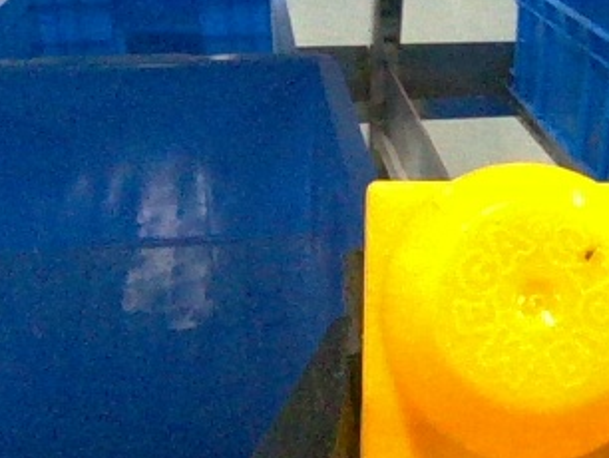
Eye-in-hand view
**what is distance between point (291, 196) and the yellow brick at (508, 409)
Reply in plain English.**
About 648 mm, straight-line.

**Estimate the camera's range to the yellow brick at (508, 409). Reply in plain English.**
Around 69 mm.

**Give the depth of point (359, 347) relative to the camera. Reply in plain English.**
81 mm or so.

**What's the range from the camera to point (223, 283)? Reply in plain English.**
About 681 mm from the camera.

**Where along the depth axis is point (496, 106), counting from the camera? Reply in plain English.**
1153 mm.

